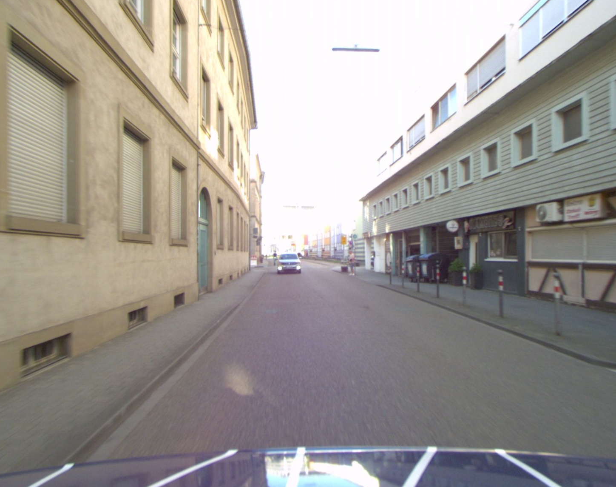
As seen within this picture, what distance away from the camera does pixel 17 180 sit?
458 centimetres

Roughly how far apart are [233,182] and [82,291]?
15.2 metres

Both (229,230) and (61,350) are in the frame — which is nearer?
(61,350)

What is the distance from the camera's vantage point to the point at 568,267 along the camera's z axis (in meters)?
10.6

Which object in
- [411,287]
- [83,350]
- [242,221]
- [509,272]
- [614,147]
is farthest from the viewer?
[242,221]

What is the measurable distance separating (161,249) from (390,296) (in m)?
8.81

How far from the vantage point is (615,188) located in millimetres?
8820

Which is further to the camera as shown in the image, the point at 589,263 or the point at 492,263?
the point at 492,263

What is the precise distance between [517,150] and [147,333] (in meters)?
11.9

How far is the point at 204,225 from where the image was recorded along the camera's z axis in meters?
14.5

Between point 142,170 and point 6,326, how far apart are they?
4762 millimetres

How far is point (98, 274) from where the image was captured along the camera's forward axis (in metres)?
6.09

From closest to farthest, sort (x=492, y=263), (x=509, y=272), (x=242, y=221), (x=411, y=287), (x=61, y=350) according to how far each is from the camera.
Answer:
(x=61, y=350)
(x=509, y=272)
(x=492, y=263)
(x=411, y=287)
(x=242, y=221)

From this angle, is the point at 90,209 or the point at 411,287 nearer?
the point at 90,209

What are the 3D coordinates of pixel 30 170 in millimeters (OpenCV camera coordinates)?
(-3478, -901, 4809)

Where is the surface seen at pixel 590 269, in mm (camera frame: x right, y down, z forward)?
(7144, 665, 9944)

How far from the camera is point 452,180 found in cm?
1704

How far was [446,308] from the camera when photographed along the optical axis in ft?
36.9

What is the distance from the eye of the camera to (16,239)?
4237 mm

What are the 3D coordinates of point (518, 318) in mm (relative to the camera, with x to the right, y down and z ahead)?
(5127, 1850, 9500)

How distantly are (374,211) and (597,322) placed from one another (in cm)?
2277

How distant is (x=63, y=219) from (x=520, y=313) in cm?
1044

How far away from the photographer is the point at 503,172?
13.2 meters
